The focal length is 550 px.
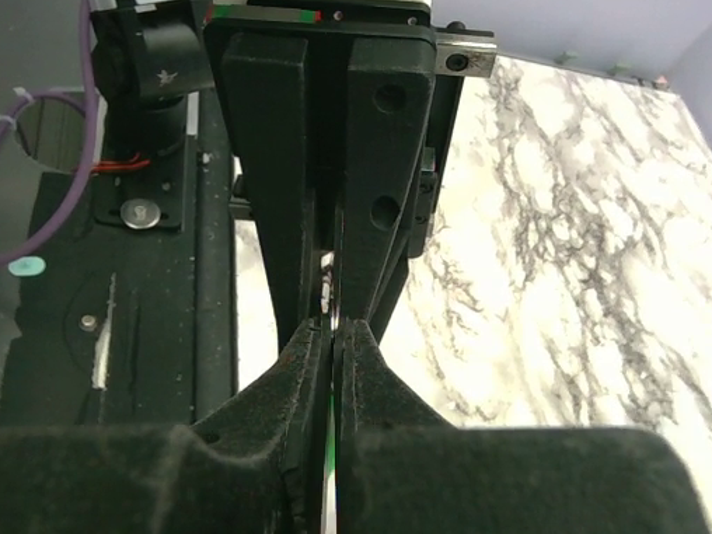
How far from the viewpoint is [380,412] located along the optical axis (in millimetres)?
83

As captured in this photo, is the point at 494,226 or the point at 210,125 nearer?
the point at 210,125

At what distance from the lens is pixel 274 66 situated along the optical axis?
0.132 m

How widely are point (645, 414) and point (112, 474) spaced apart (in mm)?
584

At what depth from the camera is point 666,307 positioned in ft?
1.985

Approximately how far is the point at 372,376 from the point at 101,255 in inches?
15.31

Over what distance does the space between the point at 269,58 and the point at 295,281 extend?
0.205ft

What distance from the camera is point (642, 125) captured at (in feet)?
2.572

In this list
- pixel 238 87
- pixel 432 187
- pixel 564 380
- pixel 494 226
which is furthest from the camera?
pixel 494 226

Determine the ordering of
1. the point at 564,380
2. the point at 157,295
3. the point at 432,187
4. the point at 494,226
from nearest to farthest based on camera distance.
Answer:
1. the point at 432,187
2. the point at 157,295
3. the point at 564,380
4. the point at 494,226

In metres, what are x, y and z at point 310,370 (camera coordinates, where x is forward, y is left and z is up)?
(0.102, 0.008, -0.019)

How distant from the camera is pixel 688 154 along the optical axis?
784mm

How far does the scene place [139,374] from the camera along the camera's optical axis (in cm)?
39.7

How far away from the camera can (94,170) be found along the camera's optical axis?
457 millimetres

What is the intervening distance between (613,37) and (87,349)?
84.0 cm

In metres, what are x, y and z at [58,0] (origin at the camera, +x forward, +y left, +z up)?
(0.553, 0.304, 0.271)

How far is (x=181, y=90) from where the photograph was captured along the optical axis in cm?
40.8

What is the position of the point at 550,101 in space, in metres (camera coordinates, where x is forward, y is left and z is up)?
(0.738, -0.264, 0.225)

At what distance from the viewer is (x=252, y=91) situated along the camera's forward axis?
13.8cm

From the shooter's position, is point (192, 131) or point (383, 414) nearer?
point (383, 414)

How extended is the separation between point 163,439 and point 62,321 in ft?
1.364

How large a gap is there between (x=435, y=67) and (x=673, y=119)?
845 millimetres

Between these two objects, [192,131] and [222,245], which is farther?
[192,131]
